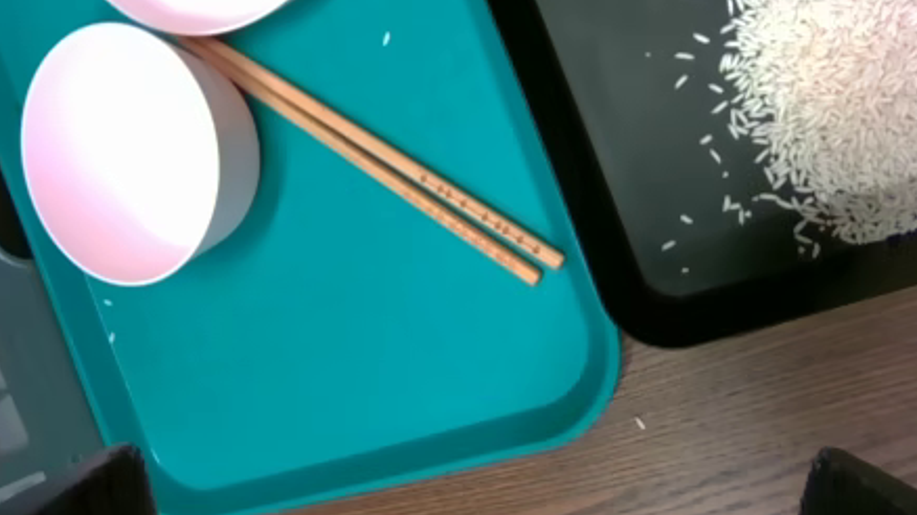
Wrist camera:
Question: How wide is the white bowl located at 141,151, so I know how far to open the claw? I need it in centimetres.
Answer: Roughly 11.8cm

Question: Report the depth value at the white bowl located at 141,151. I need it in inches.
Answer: Roughly 13.5in

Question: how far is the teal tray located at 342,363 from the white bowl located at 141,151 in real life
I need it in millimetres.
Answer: Roughly 148mm

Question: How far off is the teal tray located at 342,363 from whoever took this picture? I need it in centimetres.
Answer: Roughly 34.0cm

